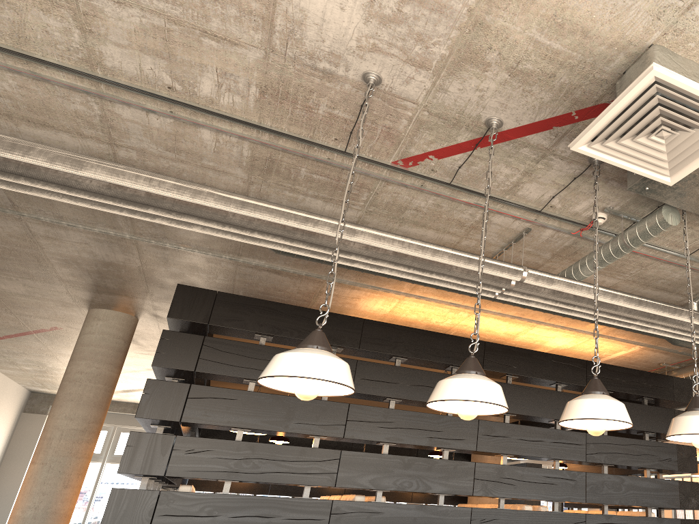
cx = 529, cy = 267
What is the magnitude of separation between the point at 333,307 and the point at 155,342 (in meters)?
3.49

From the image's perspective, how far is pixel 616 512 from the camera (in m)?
6.82

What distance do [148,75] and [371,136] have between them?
3.66 feet

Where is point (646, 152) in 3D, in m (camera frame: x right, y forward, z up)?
(0.54, 2.64, 0.54)

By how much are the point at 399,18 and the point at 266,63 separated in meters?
0.77

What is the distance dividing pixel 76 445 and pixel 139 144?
4.35 m

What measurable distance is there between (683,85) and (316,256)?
2761 millimetres

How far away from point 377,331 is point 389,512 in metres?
1.56

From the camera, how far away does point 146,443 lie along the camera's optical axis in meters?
4.15

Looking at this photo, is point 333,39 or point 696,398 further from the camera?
point 696,398

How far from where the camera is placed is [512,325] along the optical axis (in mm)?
6352

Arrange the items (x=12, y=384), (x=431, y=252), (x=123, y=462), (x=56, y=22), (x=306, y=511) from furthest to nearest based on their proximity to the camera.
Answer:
(x=12, y=384) > (x=306, y=511) > (x=123, y=462) > (x=431, y=252) > (x=56, y=22)

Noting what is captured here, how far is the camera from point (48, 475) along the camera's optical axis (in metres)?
5.76

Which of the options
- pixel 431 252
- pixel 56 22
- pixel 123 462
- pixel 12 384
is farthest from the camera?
pixel 12 384

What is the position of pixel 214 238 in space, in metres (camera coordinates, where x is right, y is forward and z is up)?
(-2.57, 4.61, 0.24)

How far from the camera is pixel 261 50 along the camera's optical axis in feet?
8.80

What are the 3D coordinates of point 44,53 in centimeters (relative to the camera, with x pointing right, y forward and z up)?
(-237, 277, 104)

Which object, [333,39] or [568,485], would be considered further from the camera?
[568,485]

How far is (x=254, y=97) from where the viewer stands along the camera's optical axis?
2994 millimetres

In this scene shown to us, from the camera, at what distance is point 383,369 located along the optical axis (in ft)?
16.9

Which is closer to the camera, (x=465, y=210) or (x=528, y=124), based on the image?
(x=528, y=124)

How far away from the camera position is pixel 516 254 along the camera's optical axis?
4638 millimetres

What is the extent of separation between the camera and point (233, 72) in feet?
9.29
